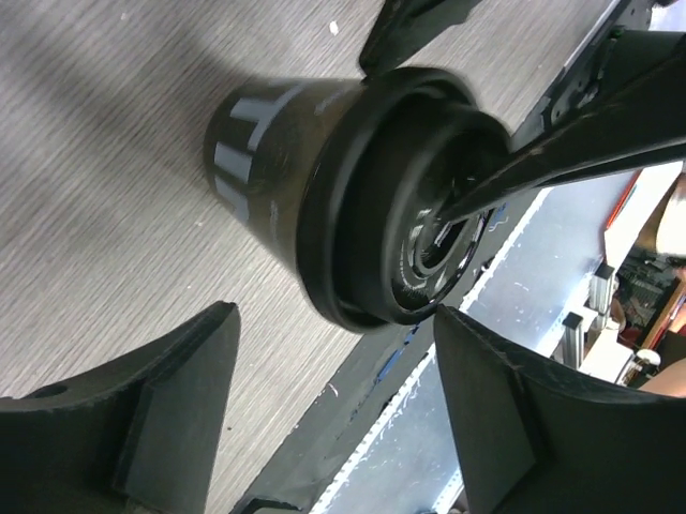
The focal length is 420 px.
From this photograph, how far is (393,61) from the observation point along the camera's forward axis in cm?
13.3

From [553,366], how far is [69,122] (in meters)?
0.168

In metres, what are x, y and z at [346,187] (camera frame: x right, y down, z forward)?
(0.001, -0.019, 0.110)

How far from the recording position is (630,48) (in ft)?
1.252

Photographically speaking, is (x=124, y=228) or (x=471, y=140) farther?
(x=124, y=228)

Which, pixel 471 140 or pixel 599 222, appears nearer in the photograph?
pixel 471 140

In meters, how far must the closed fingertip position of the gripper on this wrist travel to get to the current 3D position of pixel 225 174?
0.066

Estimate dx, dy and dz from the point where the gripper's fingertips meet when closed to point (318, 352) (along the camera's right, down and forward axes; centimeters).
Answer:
(-1.5, 4.8, 15.0)

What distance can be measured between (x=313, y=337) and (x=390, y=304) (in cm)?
17.5

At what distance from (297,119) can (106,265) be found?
4.23 inches

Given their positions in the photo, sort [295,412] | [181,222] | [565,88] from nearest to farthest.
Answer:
[181,222]
[295,412]
[565,88]

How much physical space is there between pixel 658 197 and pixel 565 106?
23.33 inches

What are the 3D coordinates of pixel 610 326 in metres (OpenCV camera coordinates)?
(0.602, 0.151, 0.943)

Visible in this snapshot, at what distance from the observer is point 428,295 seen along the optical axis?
0.144 meters

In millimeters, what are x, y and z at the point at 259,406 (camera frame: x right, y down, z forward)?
(-56, 98, 279)

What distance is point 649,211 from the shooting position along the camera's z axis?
0.815m

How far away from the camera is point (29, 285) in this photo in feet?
0.519

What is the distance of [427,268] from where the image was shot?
13.6 centimetres

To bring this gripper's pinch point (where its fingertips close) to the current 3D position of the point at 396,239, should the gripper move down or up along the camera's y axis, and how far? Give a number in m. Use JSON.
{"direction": "up", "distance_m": 0.023}

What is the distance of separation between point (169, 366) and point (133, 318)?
120 millimetres

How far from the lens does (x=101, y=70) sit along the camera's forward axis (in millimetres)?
147

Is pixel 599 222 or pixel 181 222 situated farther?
pixel 599 222

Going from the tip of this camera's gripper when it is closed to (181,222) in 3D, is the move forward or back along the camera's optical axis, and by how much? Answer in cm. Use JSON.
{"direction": "forward", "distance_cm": 4.1}

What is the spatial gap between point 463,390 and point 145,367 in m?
0.078

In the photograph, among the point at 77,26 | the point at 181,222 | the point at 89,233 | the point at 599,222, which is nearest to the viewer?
the point at 77,26

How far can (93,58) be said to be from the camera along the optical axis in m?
0.144

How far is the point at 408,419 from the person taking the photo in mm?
451
